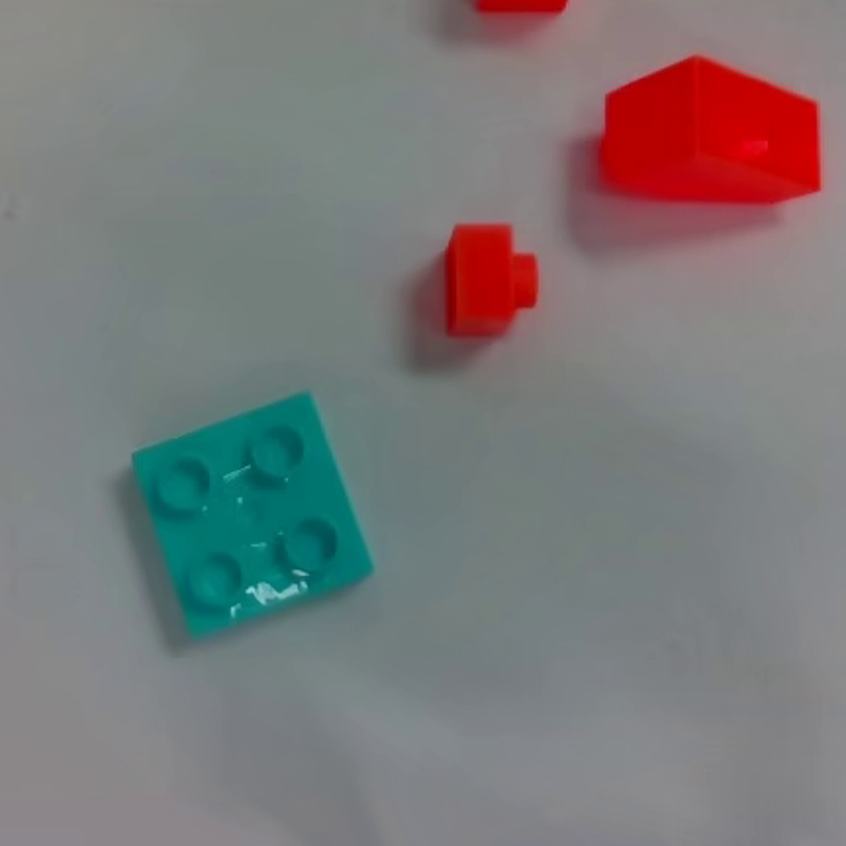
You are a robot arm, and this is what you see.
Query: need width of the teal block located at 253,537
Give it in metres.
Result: 0.032 metres
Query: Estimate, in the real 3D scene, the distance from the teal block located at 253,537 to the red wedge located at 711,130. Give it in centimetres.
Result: 9.6 centimetres
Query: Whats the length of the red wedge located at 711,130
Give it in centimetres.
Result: 3.5 centimetres
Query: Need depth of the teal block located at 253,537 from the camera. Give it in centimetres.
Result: 19.2 centimetres
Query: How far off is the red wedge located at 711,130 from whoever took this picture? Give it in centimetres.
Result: 18.5 centimetres
